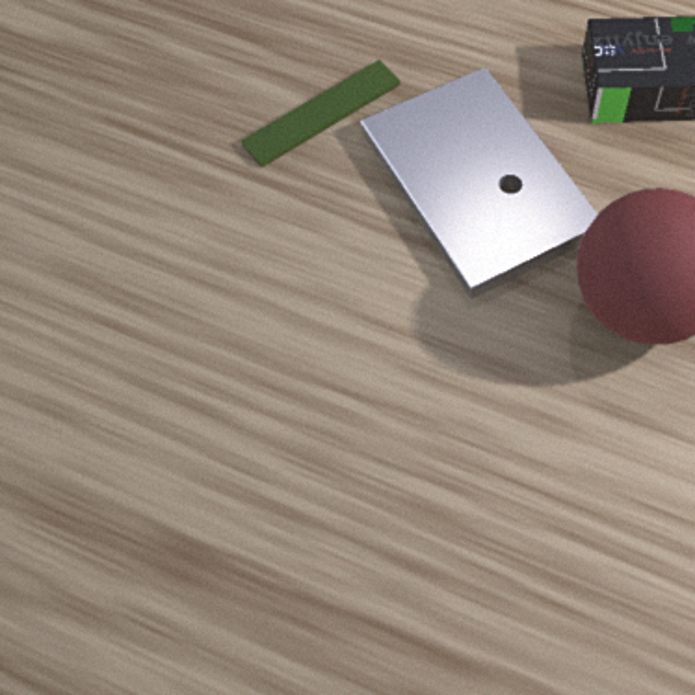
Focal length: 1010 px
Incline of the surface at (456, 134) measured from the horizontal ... 0 deg
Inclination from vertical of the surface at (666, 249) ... 69 deg
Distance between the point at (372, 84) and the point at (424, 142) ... 0.043 m
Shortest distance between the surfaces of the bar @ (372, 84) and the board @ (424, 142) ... 0.011 m
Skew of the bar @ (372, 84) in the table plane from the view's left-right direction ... 36 deg
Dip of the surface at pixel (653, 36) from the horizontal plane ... 0 deg
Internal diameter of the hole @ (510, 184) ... 0.010 m
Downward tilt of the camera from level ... 62 deg
